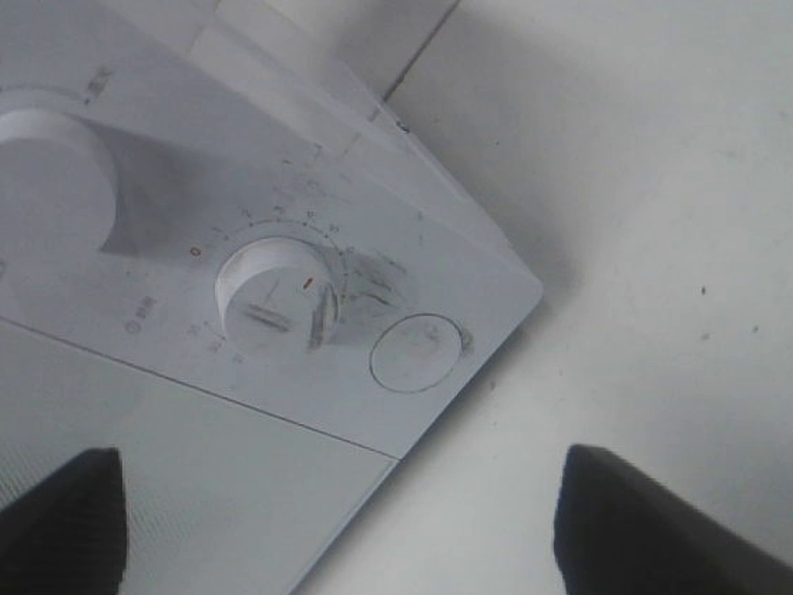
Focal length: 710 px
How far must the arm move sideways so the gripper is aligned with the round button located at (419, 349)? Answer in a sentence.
I'd say 1.3 inches right.
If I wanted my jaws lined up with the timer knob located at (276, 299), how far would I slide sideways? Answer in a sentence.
It comes to 0.7 inches left.
